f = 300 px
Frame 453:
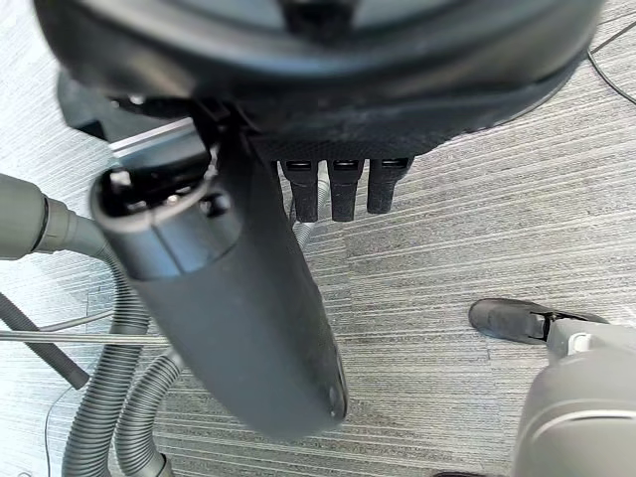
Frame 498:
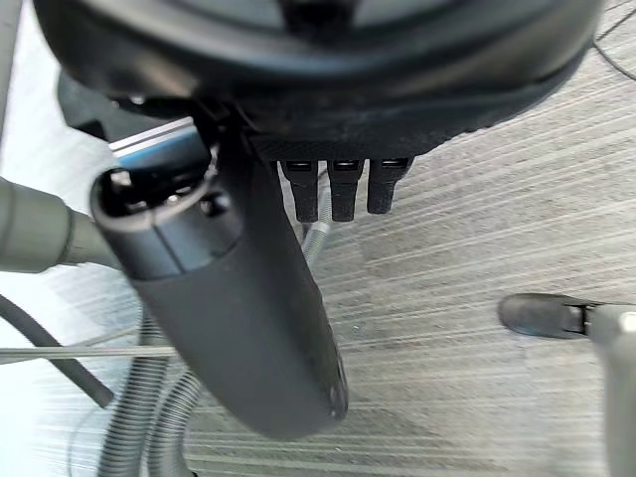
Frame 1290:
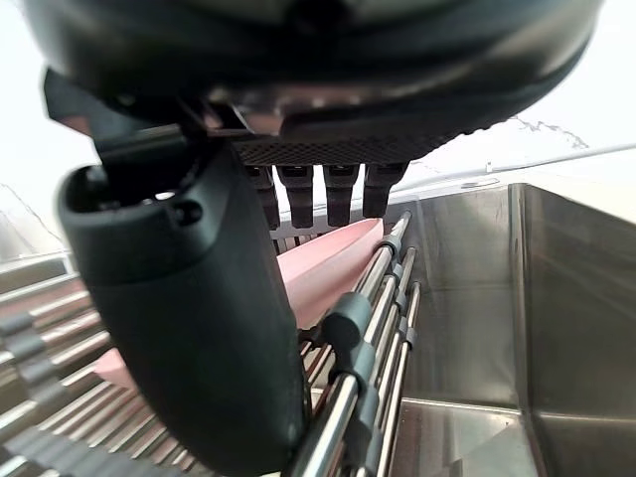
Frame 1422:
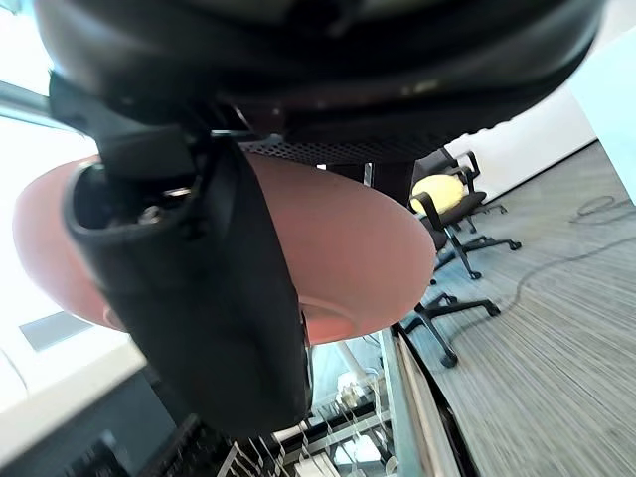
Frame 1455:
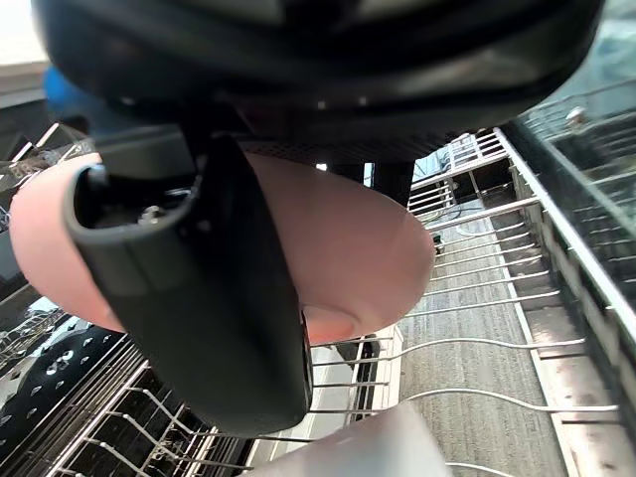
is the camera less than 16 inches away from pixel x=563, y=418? Yes.
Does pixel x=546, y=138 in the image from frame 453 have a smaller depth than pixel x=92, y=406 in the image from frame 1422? No.
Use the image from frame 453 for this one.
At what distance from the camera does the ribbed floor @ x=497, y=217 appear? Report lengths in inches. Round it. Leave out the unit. 22
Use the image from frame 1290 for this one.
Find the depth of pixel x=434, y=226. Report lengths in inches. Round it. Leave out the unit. 9
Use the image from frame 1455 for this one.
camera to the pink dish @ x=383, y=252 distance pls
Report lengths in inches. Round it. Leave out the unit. 3
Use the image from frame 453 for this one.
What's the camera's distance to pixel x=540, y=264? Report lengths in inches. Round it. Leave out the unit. 20
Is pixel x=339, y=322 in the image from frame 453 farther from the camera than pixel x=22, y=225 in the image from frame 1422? Yes.
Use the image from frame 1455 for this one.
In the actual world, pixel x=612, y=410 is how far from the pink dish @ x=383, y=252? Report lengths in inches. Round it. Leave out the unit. 8
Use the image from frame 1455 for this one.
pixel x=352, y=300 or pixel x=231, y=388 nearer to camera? pixel x=231, y=388
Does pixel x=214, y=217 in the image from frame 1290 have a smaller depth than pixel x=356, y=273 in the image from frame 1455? Yes.
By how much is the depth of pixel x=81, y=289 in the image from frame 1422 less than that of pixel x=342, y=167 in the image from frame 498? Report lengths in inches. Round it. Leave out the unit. 2
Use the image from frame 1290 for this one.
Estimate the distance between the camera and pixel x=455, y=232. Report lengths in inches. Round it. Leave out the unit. 9
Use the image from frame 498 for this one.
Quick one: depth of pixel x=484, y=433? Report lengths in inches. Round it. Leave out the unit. 21
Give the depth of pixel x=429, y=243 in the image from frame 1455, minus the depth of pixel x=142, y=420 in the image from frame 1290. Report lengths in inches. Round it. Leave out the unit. -3
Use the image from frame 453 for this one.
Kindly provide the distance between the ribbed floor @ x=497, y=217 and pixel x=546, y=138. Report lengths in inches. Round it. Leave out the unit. 6
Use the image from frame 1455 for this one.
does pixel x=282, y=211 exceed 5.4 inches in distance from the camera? No.
